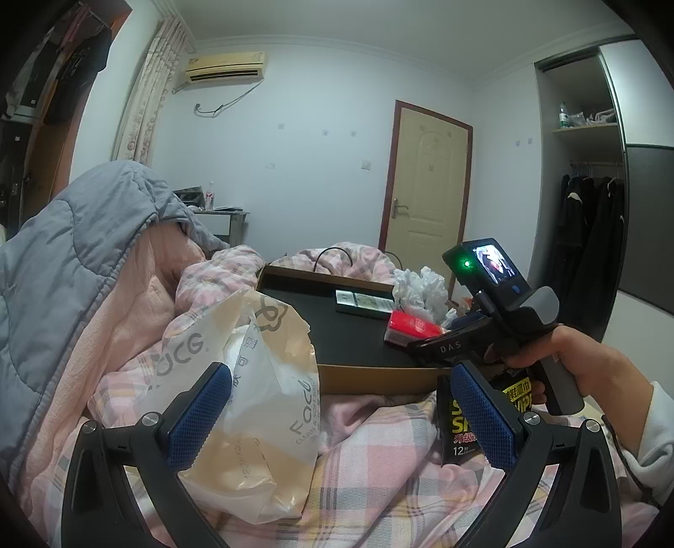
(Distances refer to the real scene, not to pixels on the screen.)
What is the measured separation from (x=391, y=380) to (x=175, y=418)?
0.575ft

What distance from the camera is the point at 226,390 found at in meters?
0.10

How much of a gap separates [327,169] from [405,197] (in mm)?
727

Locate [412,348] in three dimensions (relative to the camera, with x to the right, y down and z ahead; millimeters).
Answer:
(80, 70, 276)

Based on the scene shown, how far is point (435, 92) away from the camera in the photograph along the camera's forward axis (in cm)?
193.7

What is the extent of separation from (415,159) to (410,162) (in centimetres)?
6.6

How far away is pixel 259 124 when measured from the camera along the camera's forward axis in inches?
71.78

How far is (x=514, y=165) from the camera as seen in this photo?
1.61m

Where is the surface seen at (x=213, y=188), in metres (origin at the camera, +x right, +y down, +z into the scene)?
(-1.075, -0.830, 1.903)

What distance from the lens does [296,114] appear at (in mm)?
1851

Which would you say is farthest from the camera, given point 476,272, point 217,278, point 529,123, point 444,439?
point 529,123

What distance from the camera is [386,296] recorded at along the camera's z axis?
42.3 cm

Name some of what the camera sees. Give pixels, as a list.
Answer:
- grey quilt (63, 260)
- beige face-towel pack (261, 400)

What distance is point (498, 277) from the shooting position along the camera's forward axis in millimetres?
191

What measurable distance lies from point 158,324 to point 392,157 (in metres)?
2.23

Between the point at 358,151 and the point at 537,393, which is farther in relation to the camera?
the point at 358,151

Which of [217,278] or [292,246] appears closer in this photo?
[217,278]

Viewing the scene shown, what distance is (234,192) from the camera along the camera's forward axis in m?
1.95
